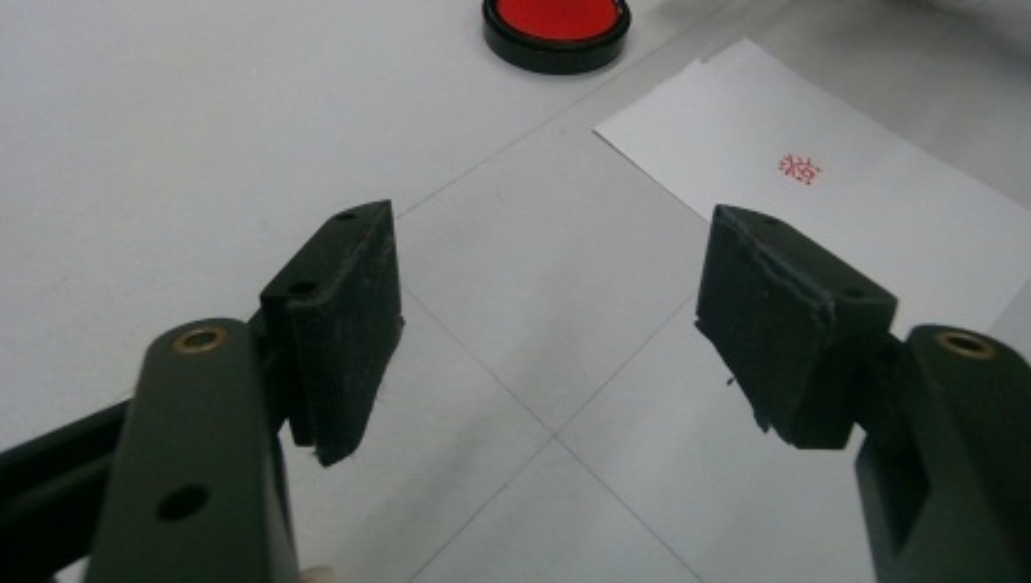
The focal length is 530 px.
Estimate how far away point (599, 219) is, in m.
0.192
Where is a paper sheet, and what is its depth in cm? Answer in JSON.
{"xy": [740, 134], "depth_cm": 22.0}
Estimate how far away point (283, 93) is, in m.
0.220
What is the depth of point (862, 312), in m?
0.075
